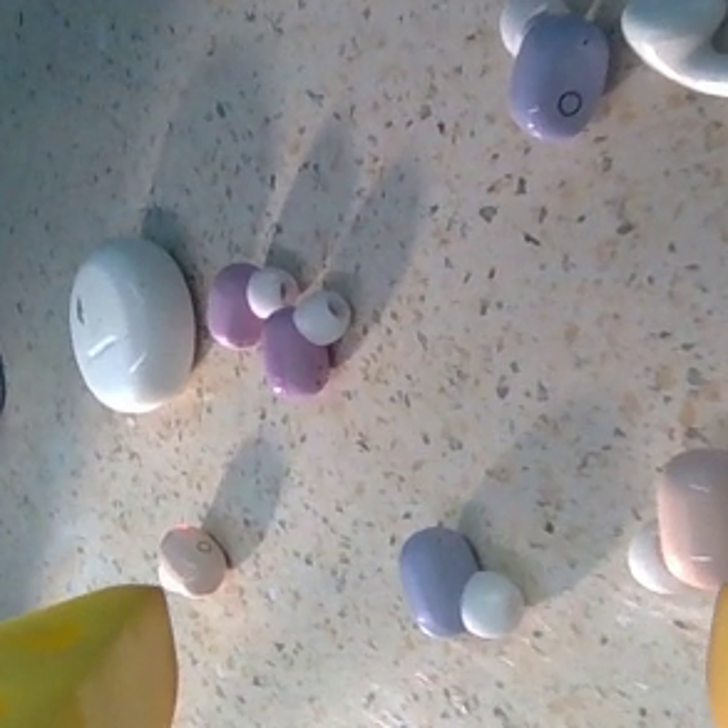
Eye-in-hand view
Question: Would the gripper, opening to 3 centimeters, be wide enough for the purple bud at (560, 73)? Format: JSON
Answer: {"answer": true}

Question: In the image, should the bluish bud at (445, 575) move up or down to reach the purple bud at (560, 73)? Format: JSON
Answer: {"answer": "up"}

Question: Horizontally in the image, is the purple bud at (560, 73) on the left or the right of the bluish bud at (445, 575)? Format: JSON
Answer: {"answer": "right"}

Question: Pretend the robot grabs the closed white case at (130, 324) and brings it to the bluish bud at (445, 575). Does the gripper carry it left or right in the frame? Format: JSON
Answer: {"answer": "right"}

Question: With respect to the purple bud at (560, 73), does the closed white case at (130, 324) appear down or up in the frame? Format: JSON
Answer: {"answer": "down"}

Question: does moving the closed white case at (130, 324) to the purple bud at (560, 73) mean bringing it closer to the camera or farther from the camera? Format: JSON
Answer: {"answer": "closer"}

